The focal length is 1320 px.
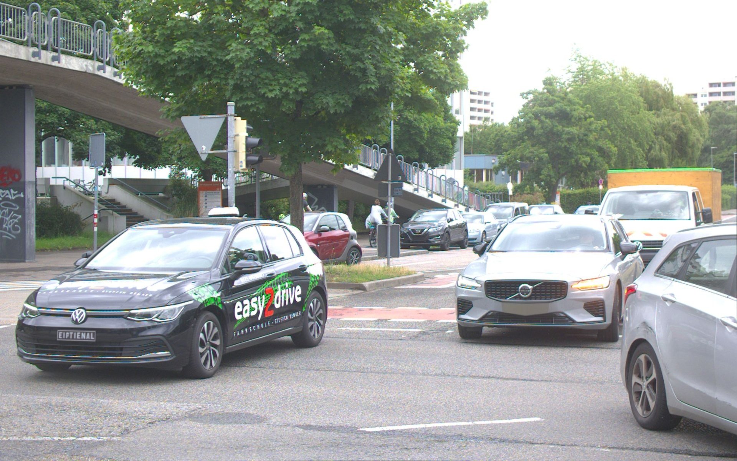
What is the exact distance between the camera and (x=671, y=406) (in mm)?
8980

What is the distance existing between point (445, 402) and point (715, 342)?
9.73ft

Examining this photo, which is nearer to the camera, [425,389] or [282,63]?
[425,389]

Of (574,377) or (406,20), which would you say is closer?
(574,377)

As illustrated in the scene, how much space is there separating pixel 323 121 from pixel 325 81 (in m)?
1.09

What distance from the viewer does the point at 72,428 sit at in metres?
9.22

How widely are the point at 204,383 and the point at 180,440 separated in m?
2.97

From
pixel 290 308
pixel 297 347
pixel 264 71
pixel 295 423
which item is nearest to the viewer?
pixel 295 423

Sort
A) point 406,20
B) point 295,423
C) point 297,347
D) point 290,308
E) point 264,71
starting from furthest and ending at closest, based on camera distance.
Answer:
1. point 406,20
2. point 264,71
3. point 297,347
4. point 290,308
5. point 295,423

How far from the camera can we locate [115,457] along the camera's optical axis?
819 cm

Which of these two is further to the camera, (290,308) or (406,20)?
(406,20)

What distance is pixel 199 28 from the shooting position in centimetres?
2453

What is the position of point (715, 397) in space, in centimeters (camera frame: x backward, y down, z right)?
(-827, 107, 220)

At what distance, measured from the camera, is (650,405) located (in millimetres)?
9236

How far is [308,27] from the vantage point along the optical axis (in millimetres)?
23391

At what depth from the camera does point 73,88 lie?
35638 millimetres

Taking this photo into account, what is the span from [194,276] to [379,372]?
1964 mm

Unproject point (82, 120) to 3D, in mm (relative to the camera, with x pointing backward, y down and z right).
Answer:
(-46579, -3685, -10037)

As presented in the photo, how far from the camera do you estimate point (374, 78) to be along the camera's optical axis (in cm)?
2425

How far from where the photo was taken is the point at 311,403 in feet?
34.8

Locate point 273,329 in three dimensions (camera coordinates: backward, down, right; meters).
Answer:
(-12.98, 1.02, -0.92)

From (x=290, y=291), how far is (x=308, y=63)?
1166cm

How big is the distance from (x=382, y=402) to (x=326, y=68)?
574 inches
